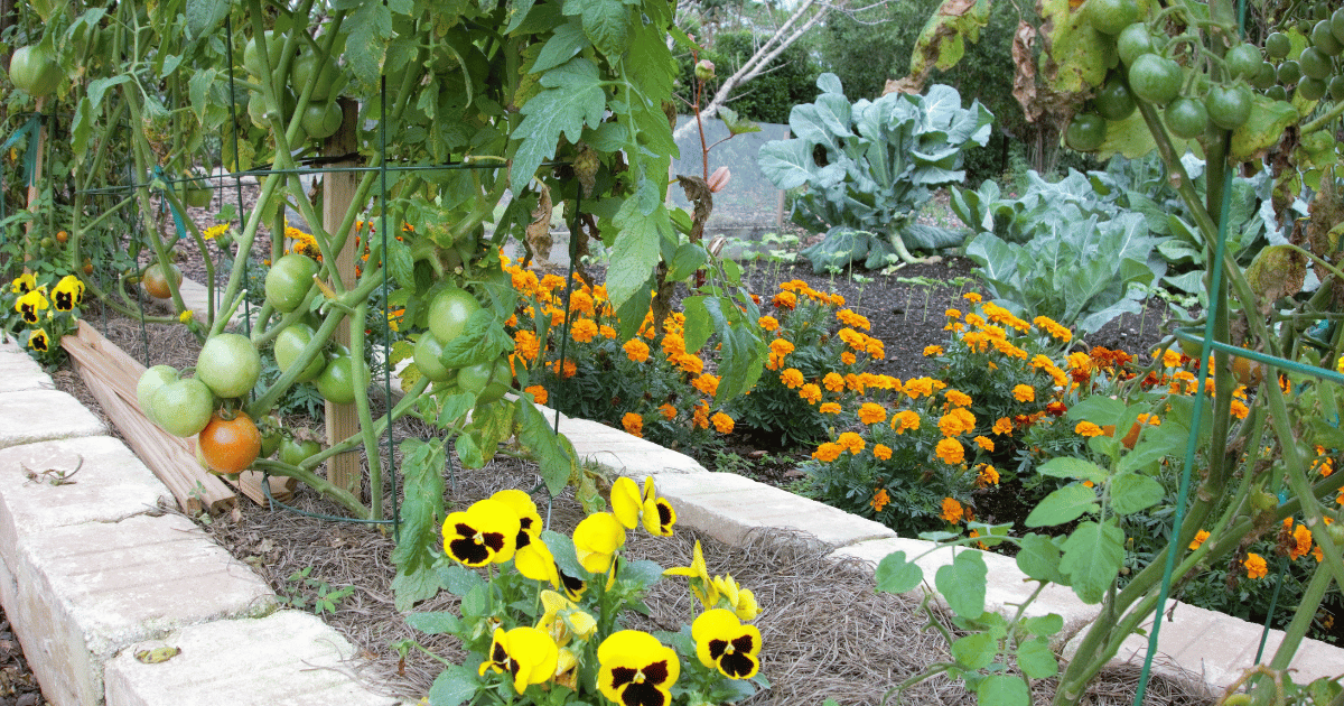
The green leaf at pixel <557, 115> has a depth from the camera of 91.8 cm.
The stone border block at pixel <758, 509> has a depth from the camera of 142.0 cm.
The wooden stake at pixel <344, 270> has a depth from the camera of 131.9 cm.
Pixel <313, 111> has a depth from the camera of 122.7 cm.
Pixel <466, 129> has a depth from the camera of 114.6 cm.
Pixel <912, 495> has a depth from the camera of 170.1 cm.
